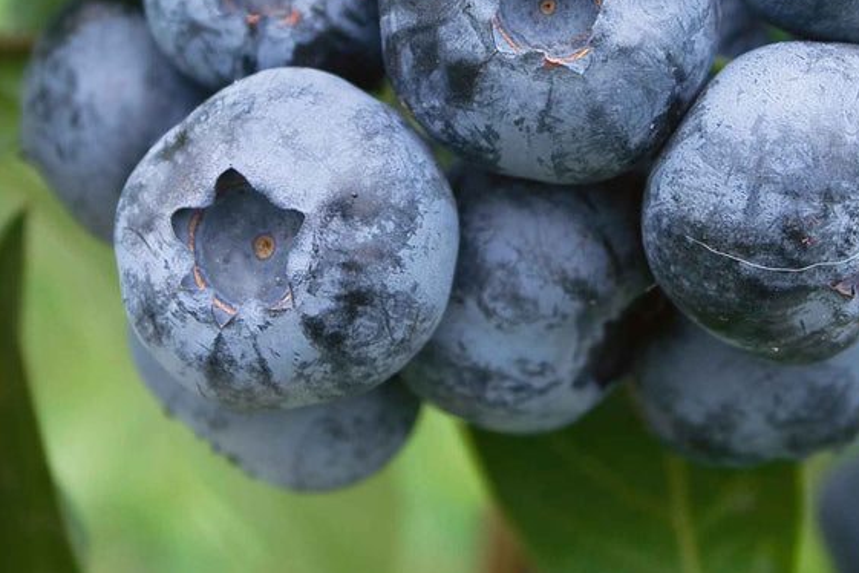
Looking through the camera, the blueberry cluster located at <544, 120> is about 9 centimetres away.
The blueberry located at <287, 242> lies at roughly 10 centimetres from the camera.
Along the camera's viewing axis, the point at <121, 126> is 11 centimetres out.
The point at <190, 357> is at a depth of 10 centimetres.
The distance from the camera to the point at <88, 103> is 11 centimetres.
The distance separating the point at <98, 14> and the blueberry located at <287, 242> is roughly 2 centimetres.
